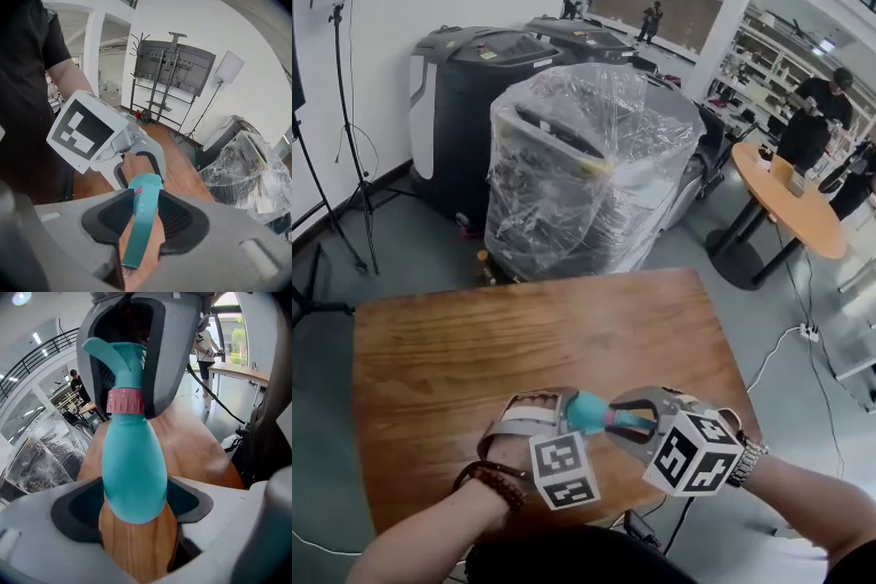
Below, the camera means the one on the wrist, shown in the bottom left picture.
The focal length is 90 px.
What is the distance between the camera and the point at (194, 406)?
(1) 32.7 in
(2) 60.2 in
(2) 60.2 in
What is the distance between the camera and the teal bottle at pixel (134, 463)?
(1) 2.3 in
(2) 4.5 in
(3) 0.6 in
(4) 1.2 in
(1) 2.3 in
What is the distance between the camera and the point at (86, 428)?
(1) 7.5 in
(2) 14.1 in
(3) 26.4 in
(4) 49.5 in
(4) 49.5 in
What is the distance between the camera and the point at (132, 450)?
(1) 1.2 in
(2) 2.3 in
(2) 2.3 in
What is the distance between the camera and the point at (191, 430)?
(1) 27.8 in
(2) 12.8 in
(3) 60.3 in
(2) 12.8 in
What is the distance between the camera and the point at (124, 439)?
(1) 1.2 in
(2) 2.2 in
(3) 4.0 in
(2) 2.2 in
